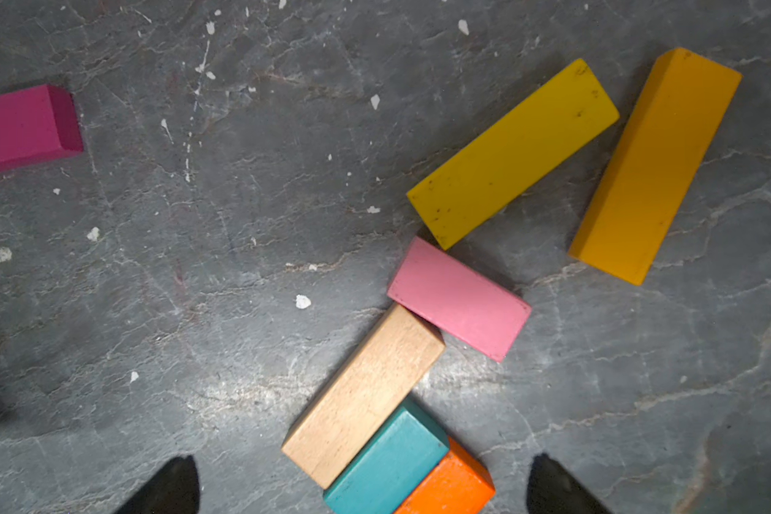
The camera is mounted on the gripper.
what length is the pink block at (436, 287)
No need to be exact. roughly 60 millimetres
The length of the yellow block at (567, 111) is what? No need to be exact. roughly 92 millimetres
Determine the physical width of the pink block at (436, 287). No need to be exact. roughly 29 millimetres
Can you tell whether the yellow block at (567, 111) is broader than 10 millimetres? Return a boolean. true
